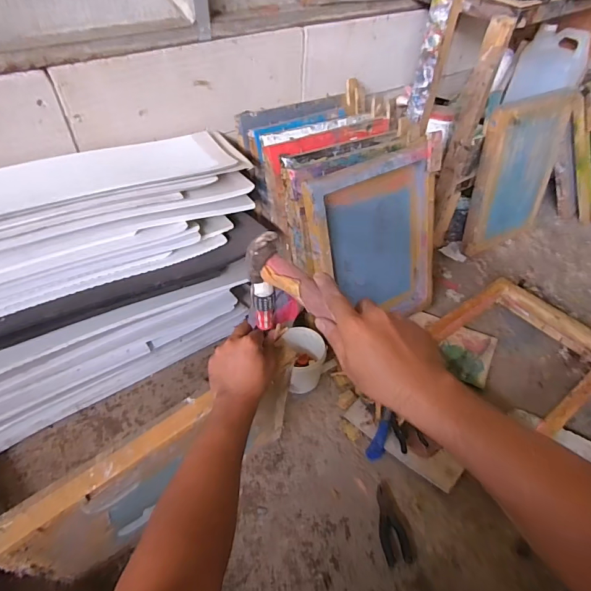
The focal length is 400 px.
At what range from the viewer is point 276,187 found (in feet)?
3.183

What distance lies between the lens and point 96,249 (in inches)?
31.75

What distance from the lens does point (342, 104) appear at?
111.6 cm

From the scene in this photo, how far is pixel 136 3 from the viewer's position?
837mm

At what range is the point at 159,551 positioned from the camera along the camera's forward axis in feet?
1.103

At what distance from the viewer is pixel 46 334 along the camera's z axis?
811 mm

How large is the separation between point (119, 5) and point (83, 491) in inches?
35.04

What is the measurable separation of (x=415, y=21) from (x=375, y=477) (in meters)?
1.191

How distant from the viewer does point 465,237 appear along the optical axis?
1.304 meters

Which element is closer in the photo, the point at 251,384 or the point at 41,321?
the point at 251,384

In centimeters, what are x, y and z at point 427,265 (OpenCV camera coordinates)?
(36.3, -8.0, 111.4)

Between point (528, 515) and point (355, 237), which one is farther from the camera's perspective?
point (355, 237)

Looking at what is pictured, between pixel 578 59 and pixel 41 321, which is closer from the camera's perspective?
pixel 41 321

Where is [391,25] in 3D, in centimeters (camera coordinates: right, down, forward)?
(25.5, -72.0, 111.9)

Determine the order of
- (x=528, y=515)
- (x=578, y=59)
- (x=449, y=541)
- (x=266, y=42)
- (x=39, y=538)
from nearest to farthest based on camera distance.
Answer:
(x=528, y=515)
(x=39, y=538)
(x=449, y=541)
(x=266, y=42)
(x=578, y=59)

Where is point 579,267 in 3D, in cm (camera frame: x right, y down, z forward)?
(93.0, -8.7, 133.0)

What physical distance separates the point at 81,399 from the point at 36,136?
0.557 m

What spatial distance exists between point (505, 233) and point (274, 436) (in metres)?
1.057

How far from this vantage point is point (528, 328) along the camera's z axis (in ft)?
3.724

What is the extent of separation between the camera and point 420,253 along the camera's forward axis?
1096mm

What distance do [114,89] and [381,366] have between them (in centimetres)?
80.9

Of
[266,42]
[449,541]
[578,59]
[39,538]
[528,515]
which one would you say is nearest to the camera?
[528,515]

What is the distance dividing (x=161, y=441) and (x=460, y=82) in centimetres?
138.9
